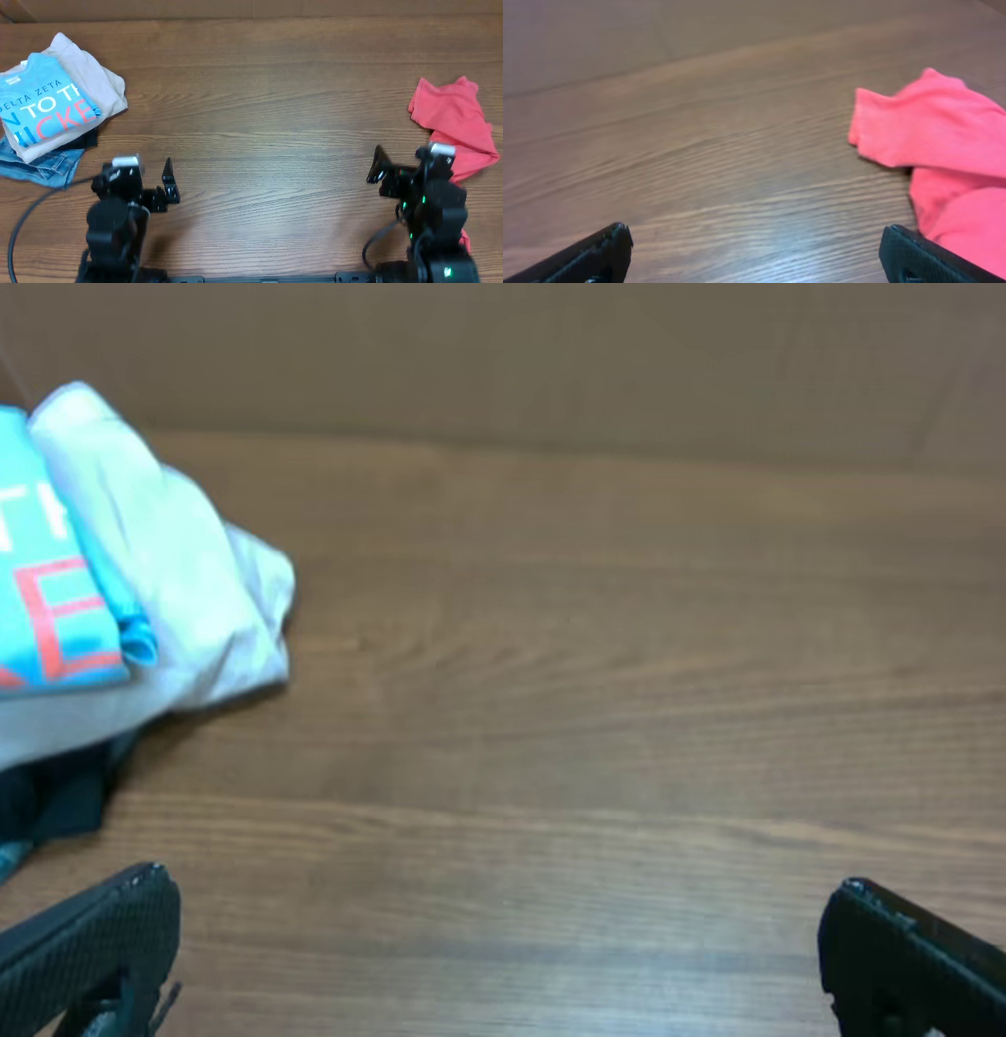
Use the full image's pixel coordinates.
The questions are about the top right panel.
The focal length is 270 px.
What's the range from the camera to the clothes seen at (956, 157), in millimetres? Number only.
286
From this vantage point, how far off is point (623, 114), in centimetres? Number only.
50.1
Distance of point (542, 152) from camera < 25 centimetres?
no
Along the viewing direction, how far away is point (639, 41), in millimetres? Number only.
551
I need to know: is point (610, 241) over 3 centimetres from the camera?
yes
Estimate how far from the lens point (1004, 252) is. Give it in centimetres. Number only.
21.5
